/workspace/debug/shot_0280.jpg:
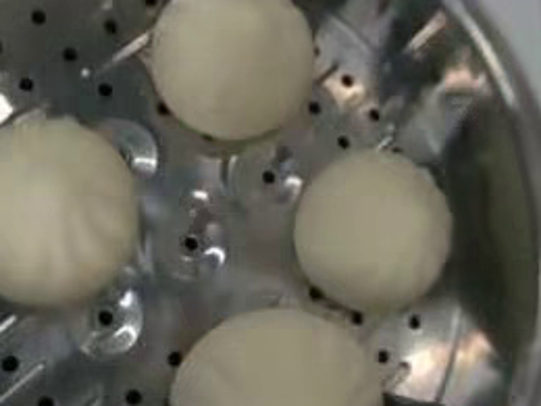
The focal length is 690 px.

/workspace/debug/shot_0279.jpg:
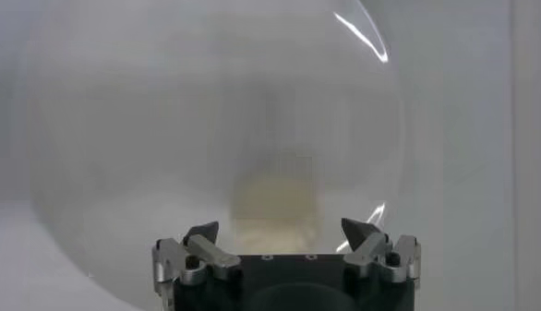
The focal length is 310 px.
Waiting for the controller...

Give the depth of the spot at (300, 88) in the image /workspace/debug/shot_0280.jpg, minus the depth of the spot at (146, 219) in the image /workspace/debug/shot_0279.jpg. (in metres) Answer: 0.077 metres
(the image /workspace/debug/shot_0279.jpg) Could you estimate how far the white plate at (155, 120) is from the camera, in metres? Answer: 0.242 metres
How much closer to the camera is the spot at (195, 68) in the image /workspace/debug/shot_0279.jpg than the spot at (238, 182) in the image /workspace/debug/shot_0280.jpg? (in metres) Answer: 0.076 metres
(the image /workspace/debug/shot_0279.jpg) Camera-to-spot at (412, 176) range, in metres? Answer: 0.320 metres
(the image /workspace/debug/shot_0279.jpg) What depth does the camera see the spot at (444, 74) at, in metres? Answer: 0.334 metres
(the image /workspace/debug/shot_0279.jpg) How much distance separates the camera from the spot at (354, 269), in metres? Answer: 0.149 metres
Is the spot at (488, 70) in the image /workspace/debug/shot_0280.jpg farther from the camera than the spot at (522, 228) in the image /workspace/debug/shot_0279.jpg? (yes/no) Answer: no
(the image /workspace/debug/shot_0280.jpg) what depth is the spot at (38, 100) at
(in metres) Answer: 0.310 metres
